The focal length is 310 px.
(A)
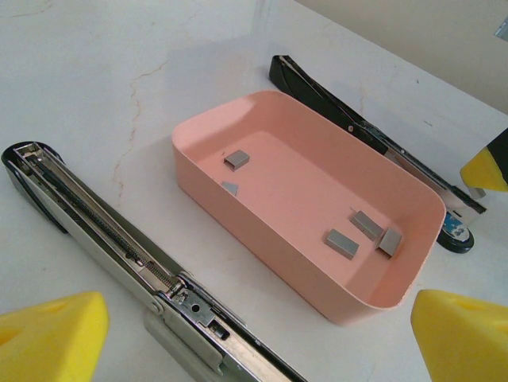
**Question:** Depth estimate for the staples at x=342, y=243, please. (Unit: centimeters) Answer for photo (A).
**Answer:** approx. 23.0 cm

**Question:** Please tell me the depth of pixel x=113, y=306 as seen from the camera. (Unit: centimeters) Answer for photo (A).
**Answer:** approx. 17.1 cm

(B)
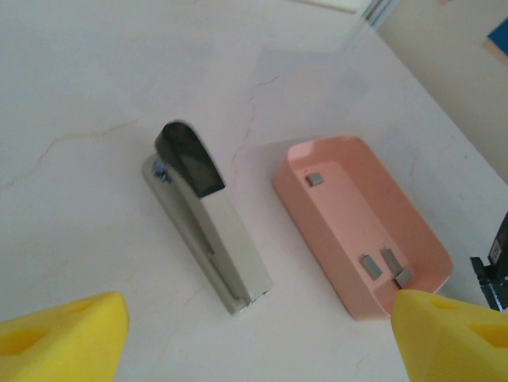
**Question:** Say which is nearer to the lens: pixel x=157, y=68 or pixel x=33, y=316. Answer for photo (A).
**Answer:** pixel x=33, y=316

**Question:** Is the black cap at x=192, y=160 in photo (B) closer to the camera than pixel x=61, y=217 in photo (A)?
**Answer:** no

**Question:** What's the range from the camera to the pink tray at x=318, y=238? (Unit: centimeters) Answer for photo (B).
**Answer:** approx. 28.6 cm

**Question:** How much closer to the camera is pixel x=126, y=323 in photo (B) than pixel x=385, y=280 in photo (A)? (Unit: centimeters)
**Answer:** 12.4 cm

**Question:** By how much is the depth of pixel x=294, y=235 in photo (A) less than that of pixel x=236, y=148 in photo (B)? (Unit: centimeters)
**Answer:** 10.0 cm

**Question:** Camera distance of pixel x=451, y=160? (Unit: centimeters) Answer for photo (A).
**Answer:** approx. 36.4 cm

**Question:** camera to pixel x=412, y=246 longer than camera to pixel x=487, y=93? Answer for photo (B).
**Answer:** no

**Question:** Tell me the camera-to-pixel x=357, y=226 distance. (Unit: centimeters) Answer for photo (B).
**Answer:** approx. 34.7 cm

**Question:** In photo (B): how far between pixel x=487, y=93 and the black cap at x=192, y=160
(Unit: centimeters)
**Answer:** approx. 68.5 cm

